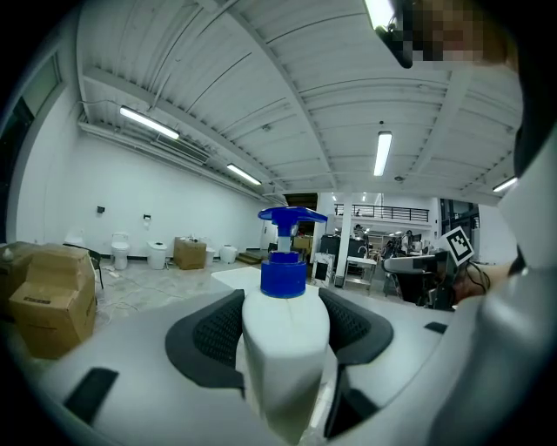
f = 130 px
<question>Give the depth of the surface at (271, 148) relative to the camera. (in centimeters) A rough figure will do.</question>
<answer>Depth: 261 cm.</answer>
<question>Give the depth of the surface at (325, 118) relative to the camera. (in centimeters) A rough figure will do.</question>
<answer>Depth: 161 cm.</answer>
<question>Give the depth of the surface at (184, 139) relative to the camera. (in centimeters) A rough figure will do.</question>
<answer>Depth: 226 cm.</answer>
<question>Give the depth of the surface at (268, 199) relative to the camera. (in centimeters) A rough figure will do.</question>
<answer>Depth: 556 cm.</answer>
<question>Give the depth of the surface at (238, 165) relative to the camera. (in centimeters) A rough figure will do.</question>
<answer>Depth: 354 cm.</answer>
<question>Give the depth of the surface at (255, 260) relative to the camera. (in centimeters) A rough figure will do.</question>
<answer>Depth: 440 cm.</answer>
